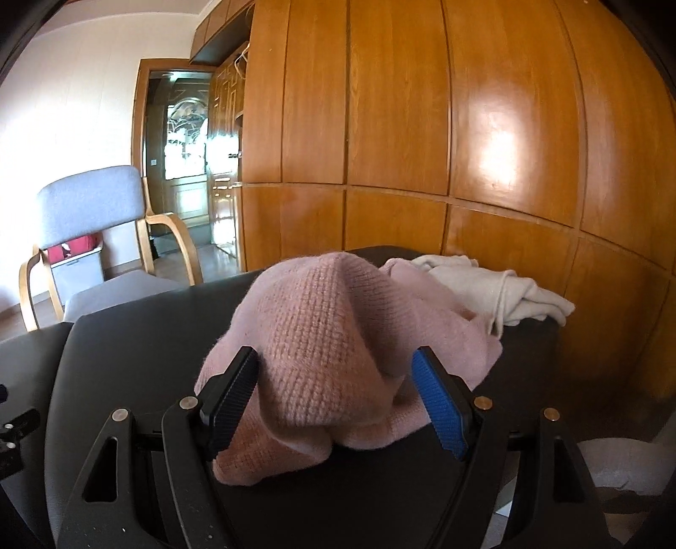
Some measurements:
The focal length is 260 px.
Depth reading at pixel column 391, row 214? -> ~78.4cm.
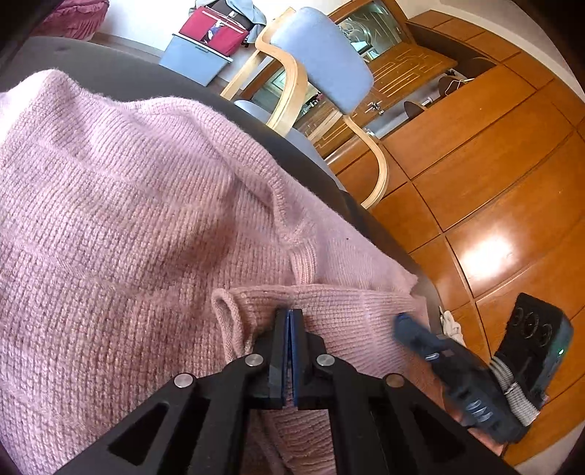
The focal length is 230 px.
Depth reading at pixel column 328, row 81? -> ~65.5cm.
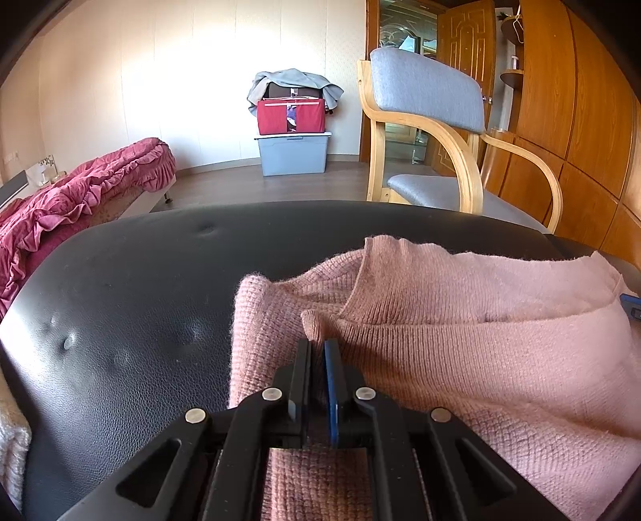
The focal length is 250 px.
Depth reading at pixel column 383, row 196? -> ~71.5cm.
